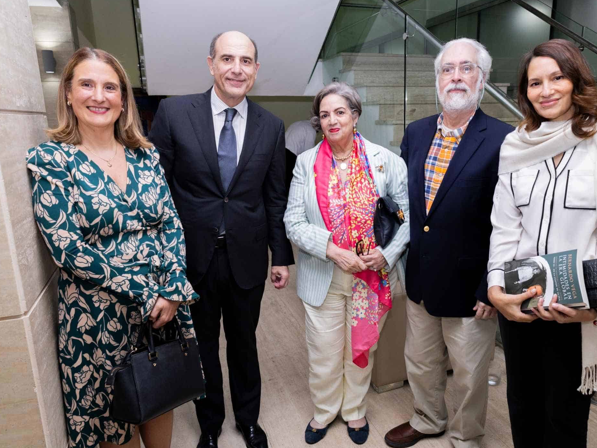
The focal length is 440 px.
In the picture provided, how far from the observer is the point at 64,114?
1471 millimetres

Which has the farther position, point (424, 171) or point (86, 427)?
point (424, 171)

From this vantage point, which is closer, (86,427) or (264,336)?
(86,427)

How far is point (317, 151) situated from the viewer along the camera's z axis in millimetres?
2071

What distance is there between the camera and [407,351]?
6.77 ft

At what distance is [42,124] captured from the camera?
1.64m

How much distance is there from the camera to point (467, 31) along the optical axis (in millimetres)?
4097

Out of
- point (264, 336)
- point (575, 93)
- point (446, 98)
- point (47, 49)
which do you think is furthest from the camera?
point (47, 49)

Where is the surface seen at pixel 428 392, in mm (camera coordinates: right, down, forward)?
(609, 790, 2043)

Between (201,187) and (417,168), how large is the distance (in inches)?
36.0

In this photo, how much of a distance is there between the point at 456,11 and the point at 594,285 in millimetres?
3526

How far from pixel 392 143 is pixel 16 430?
286 cm

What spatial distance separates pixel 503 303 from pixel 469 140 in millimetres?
669

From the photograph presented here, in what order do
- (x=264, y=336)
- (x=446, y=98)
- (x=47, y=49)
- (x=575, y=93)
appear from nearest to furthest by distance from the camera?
(x=575, y=93) → (x=446, y=98) → (x=264, y=336) → (x=47, y=49)

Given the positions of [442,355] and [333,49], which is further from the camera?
[333,49]

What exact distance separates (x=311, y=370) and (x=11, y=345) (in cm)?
130

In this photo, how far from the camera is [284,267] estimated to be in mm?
2143

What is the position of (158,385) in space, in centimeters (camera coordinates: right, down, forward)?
(-46, 53, 148)

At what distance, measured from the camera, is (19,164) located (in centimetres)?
132

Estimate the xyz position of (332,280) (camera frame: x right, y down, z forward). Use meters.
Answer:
(0.16, 0.26, 2.04)

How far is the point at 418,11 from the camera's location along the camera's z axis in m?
3.94

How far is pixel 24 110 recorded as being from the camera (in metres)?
1.42

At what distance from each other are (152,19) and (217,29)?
551mm
